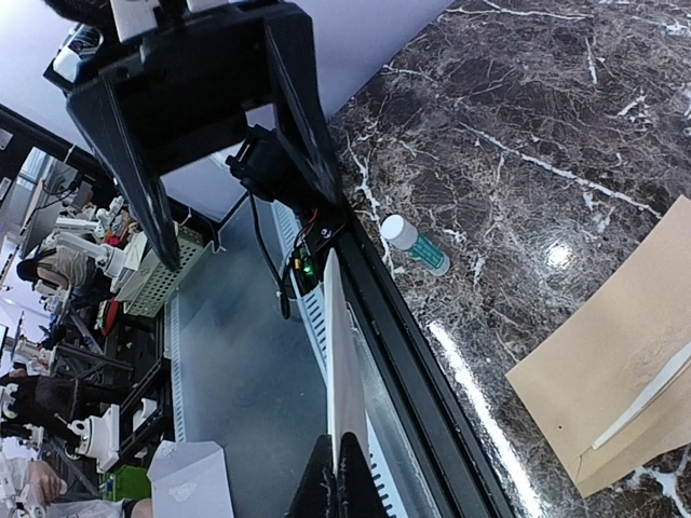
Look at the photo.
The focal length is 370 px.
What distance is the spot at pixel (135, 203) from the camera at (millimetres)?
It's about 107 millimetres away.

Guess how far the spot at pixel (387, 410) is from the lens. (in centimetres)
Roughly 33.5 centimetres from the viewpoint.

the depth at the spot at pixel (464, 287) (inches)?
It's roughly 13.2 inches from the lens.

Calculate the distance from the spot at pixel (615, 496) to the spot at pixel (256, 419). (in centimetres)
Roughly 41.7 centimetres.

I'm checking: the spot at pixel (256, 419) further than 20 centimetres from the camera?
yep

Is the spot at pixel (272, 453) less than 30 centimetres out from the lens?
nope

